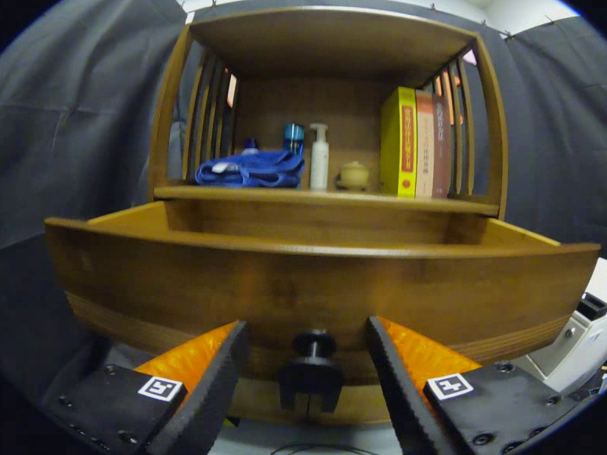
What depth does the camera see the small tan jar at <353, 175> at?
A) 28 cm B) 60 cm
B) 60 cm
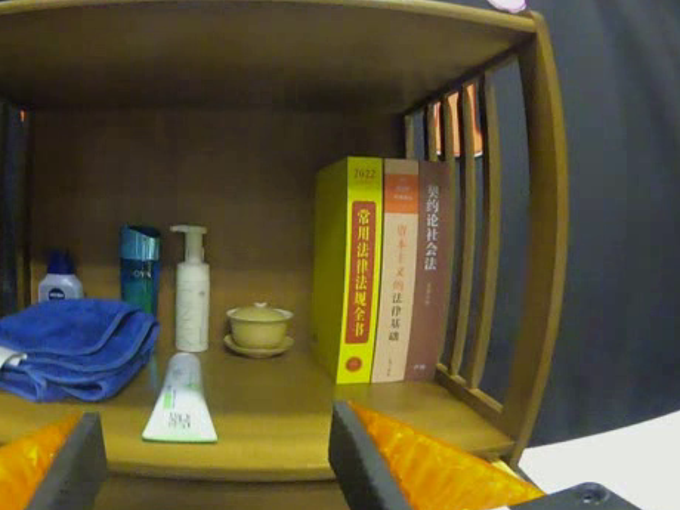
What depth does the camera see the countertop at <290, 417> at?
A) 42 cm B) 65 cm
A) 42 cm
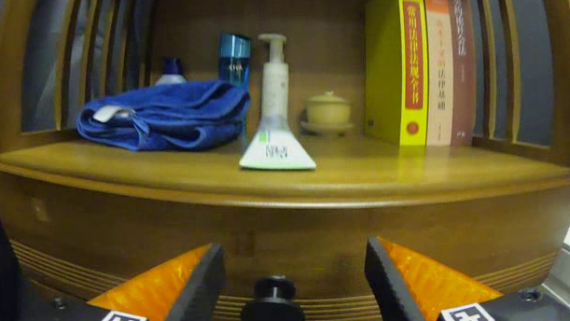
What depth does the camera see the small lidded cup at <327, 111> at?
A) 46 cm B) 97 cm
A) 46 cm
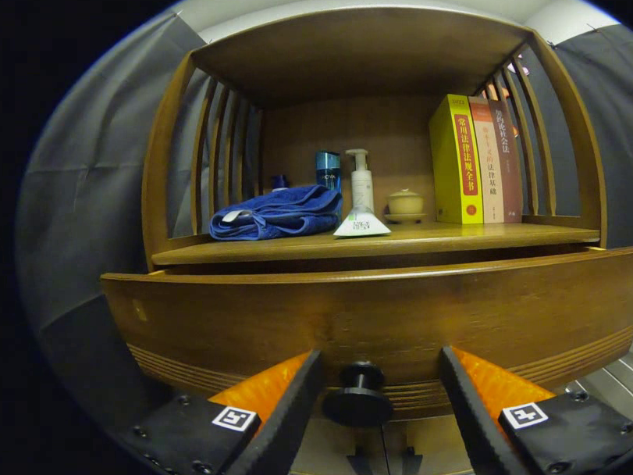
What depth does the camera see the blue towel at <277, 212> at?
A) 62 cm B) 112 cm C) 19 cm D) 34 cm
D) 34 cm
